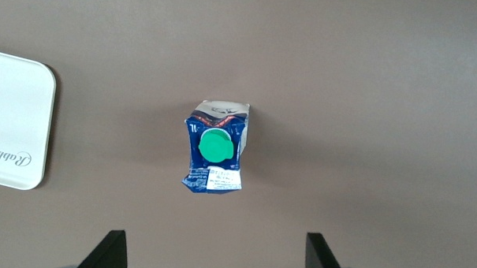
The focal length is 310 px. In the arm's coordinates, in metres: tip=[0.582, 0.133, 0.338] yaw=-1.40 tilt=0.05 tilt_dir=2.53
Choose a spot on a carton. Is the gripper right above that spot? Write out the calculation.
Carton: pixel (216, 156)
Spot straight below the gripper: (231, 168)
Offset right in the image ~ -0.014 m
Offset up in the image ~ 0.014 m
Image right, in the arm's axes = (cos(yaw), sin(yaw)) = (cos(-1.40), sin(-1.40)) = (0.170, -0.985)
Image up, in the arm's axes = (-sin(yaw), cos(yaw)) = (0.985, 0.170)
Move = offset right * image right + offset up * image up = -0.014 * (0.170, -0.985) + 0.014 * (0.985, 0.170) = (0.011, 0.016) m
Goal = tip + move = (0.582, 0.133) + (0.011, 0.016) = (0.593, 0.149) m
Length of the move = sqrt(0.011**2 + 0.016**2) = 0.019 m
Lined up (within 0.02 m)? 0.019 < 0.02, so yes
